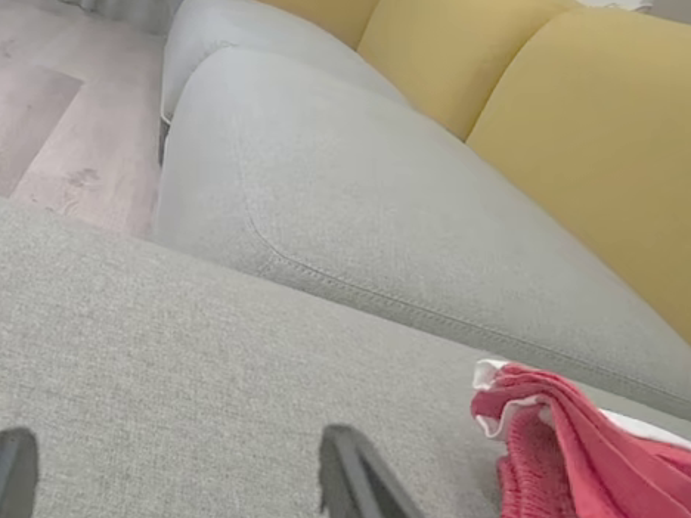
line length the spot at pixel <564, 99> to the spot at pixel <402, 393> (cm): 119
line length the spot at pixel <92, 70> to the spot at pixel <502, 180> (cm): 167
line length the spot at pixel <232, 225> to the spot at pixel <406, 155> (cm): 41
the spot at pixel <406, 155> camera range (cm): 104
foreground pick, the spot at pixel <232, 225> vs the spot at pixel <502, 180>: spot at pixel <232, 225>
